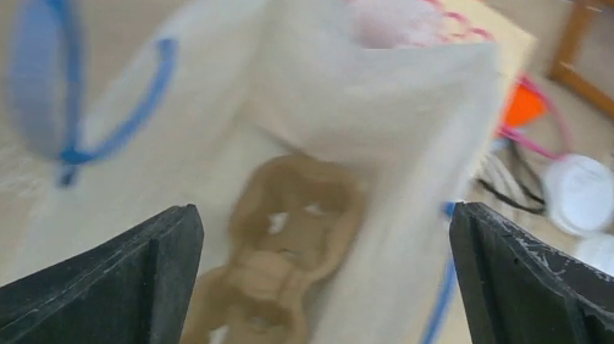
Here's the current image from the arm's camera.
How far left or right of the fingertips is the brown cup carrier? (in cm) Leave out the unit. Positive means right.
-4.5
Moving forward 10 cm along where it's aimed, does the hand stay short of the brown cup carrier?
Yes.
